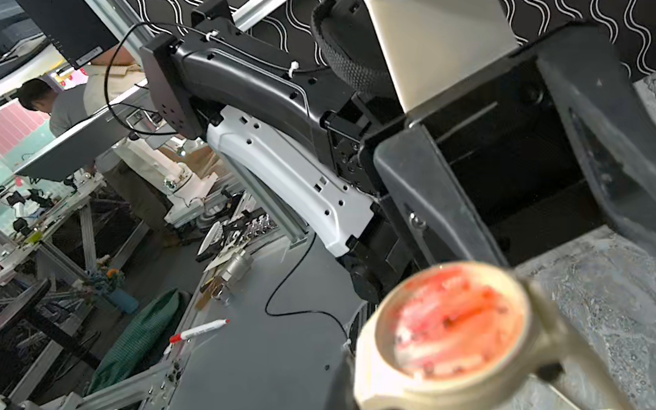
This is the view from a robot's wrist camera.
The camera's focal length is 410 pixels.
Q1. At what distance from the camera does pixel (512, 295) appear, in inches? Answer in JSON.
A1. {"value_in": 2.9}

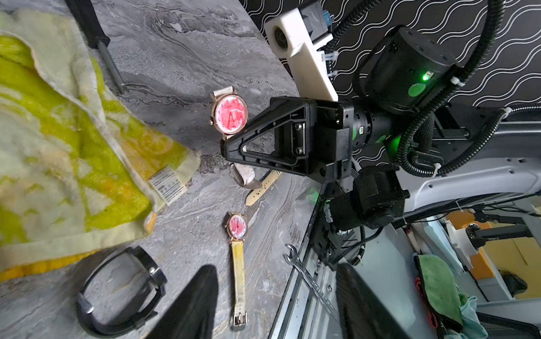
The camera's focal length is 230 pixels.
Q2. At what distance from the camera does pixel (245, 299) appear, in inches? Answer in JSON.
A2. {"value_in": 11.6}

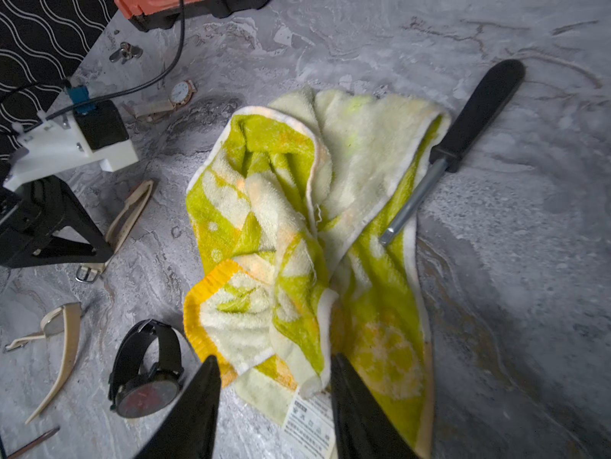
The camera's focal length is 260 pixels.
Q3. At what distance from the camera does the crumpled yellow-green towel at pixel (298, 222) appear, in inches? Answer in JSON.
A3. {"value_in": 6.6}

